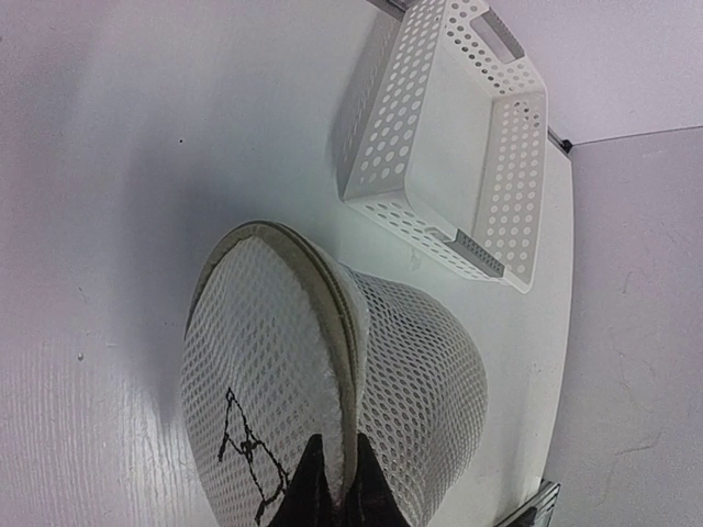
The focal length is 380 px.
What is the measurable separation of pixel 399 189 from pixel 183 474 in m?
0.255

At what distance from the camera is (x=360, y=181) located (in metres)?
0.295

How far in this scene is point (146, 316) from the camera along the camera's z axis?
0.717ft

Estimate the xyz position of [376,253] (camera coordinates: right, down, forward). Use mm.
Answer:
(30, -4, 335)

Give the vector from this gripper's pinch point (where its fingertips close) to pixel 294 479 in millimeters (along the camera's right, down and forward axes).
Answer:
(-9, -6, -23)

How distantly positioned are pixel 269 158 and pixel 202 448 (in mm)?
204

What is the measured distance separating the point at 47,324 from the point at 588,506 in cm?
91.3

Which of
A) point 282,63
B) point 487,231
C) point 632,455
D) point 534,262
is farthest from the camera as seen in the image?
point 632,455

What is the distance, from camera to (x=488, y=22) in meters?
0.354

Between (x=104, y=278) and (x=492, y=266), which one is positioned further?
(x=492, y=266)

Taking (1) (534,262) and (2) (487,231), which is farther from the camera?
(2) (487,231)

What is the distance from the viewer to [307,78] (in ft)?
0.964

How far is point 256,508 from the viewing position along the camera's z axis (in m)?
0.116

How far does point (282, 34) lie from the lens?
0.916ft

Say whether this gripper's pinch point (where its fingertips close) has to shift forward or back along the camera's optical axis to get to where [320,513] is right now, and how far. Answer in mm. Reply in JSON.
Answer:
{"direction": "back", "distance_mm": 30}

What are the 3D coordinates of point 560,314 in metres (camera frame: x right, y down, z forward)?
(0.401, 0.104, 0.605)

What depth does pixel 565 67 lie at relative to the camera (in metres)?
0.457

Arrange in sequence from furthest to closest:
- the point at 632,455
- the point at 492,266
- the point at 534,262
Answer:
1. the point at 632,455
2. the point at 534,262
3. the point at 492,266

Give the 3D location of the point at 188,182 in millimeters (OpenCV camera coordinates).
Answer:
(-104, -51, 236)

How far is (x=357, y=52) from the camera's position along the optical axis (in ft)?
1.076

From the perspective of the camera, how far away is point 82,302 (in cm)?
19.3

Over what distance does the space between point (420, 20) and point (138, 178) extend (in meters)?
0.306

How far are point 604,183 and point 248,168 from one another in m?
0.726

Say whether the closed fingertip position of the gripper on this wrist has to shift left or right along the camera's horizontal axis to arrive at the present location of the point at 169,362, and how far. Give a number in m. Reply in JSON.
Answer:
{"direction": "left", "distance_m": 0.114}

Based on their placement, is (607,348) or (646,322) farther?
(607,348)

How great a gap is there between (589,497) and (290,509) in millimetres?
841

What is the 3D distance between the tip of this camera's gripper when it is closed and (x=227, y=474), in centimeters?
7.6
